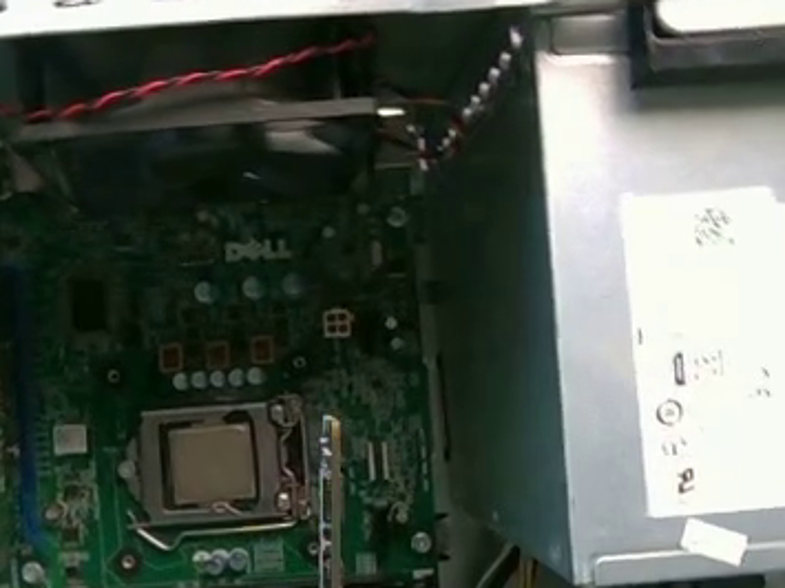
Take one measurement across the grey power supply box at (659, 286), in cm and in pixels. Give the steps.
Actual span ≈ 11.9 cm
Opposite edges: (645, 90), (681, 577)
Span in the image = √((681 − 645)² + (577 − 90)²) = 488 px
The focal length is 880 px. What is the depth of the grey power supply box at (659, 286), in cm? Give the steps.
Distance = focal length × actual span ÷ span in the image = 880 × 11.9 ÷ 488 = 21.5 cm
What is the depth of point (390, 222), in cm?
35.3
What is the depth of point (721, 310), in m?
0.213
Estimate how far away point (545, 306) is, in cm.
21.9
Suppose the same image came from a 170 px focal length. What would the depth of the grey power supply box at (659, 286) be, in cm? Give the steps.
Distance = focal length × actual span ÷ span in the image = 170 × 11.9 ÷ 488 = 4.1 cm
